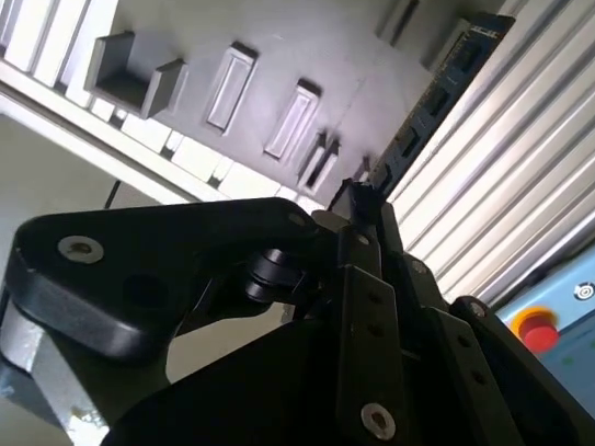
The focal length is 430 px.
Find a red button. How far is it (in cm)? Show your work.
Location: (539, 336)
Edge pixels: (529, 316), (546, 351)
Span in pixels = √((546 − 529)² + (351 − 316)²) = 39 px
Physical span ≈ 3.1 cm
Depth = focal length × physical span ÷ span in pixels = 430 × 3.1 ÷ 39 = 34.2 cm
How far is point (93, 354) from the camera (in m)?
0.066
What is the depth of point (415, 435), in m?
0.072
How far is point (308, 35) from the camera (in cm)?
27.5
